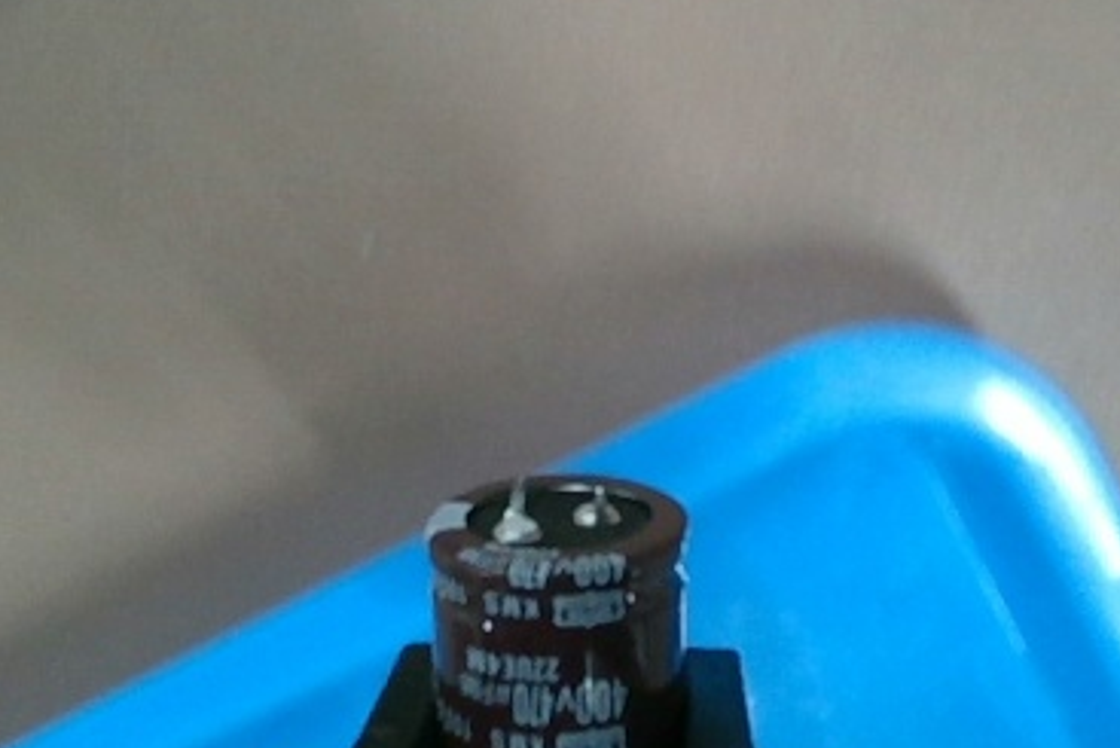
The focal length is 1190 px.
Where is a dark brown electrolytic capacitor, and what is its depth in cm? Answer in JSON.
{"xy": [553, 694], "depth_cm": 12.5}
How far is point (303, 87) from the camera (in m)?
0.21
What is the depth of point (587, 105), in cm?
20.4
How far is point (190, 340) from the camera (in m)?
0.22
